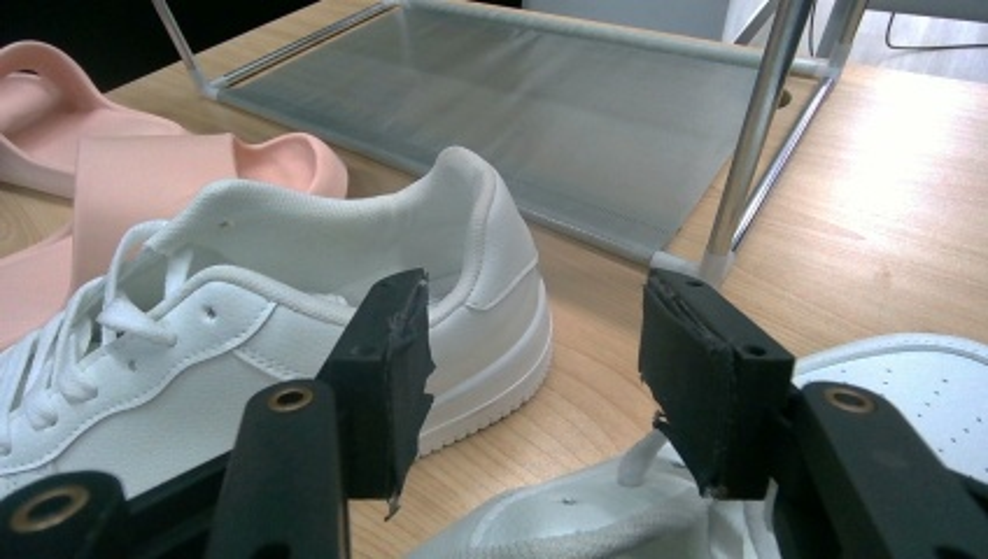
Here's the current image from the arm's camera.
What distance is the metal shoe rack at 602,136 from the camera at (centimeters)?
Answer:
35.8 centimeters.
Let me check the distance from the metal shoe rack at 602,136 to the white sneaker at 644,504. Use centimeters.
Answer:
30.4 centimeters.
